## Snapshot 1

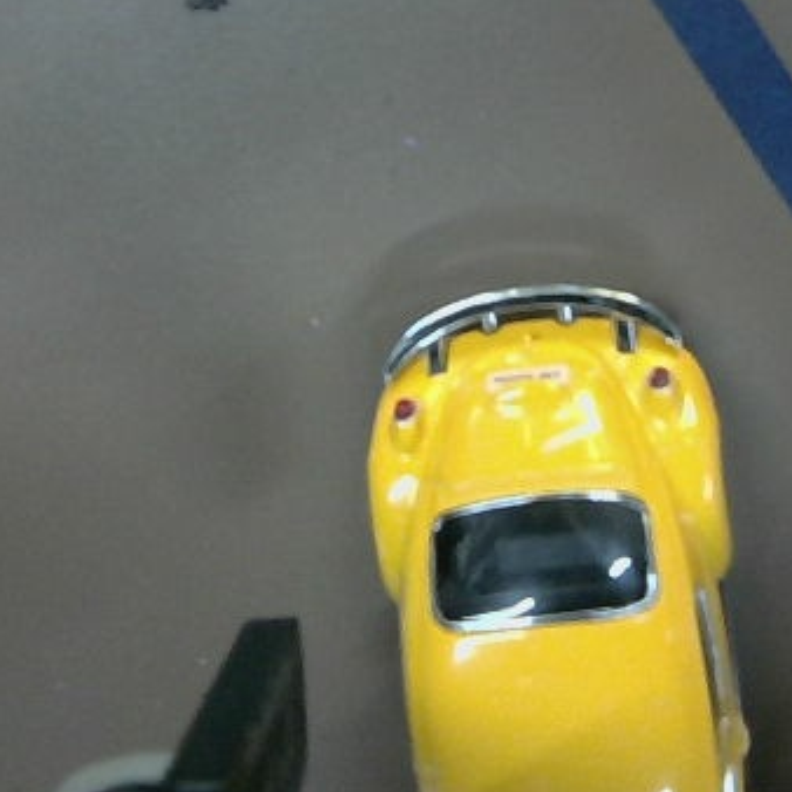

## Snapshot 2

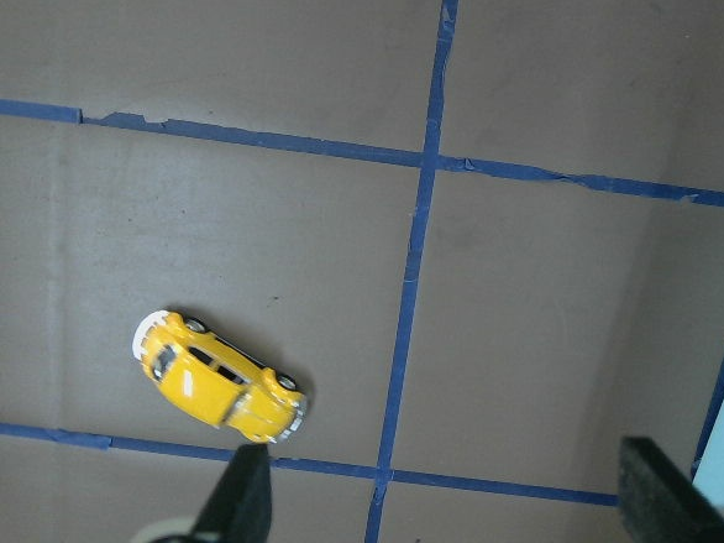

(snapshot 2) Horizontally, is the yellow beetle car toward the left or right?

left

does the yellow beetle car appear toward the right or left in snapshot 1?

right

